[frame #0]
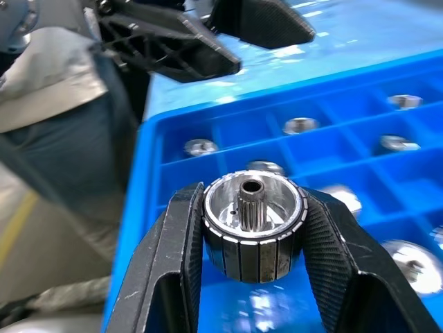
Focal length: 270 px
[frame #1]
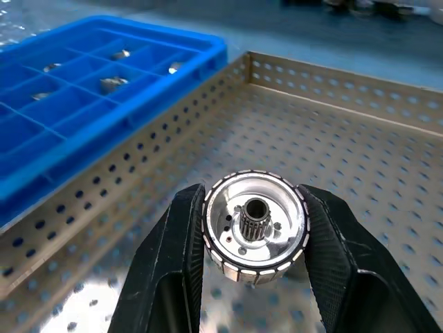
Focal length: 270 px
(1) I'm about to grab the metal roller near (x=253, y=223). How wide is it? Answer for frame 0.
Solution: about 1.1 in
